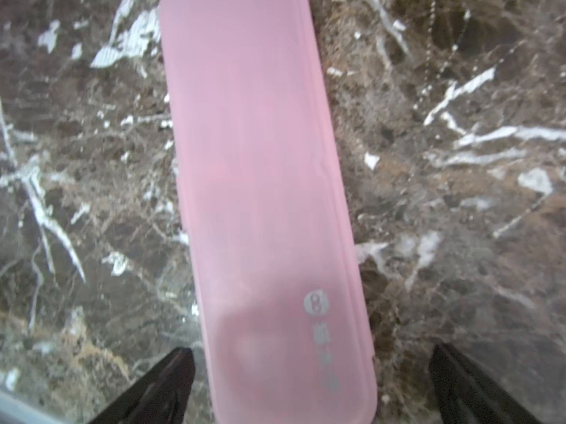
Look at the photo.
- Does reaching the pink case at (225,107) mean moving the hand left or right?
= left
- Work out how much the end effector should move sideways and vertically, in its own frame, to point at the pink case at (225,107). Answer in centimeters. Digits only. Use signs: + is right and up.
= [-4.3, 8.0]
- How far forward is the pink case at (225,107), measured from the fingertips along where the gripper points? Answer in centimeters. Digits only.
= 7.6
